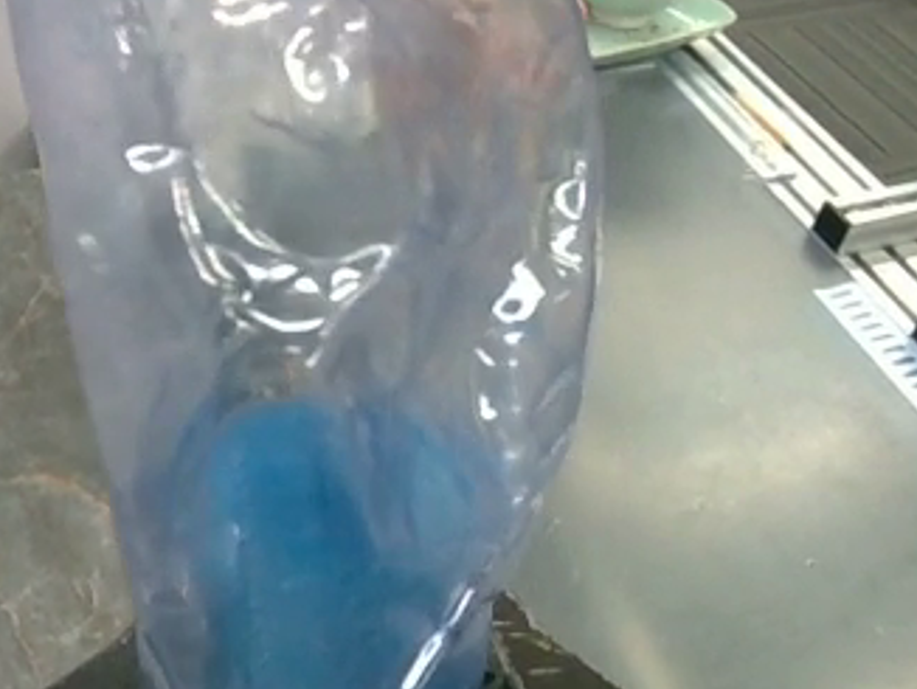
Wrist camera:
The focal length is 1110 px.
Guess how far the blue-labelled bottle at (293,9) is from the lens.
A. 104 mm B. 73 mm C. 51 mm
B.

